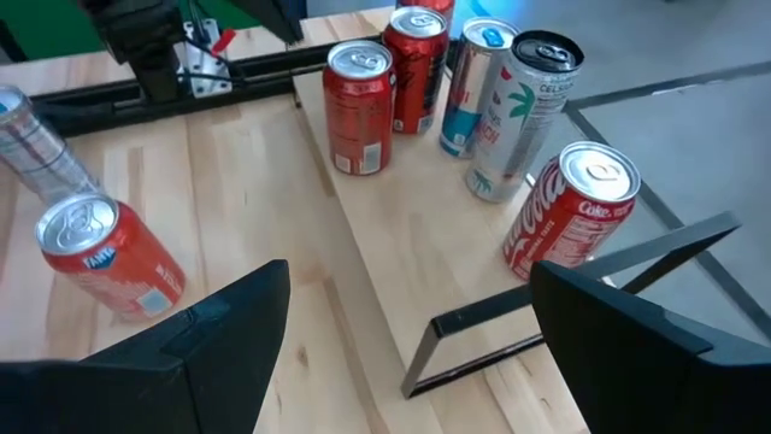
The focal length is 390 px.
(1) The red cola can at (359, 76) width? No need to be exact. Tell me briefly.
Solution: 0.06 meters wide.
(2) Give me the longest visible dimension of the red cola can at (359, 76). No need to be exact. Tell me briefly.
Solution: I make the red cola can at (359, 76) about 0.13 meters.
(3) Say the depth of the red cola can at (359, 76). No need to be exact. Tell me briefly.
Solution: 0.32 meters.
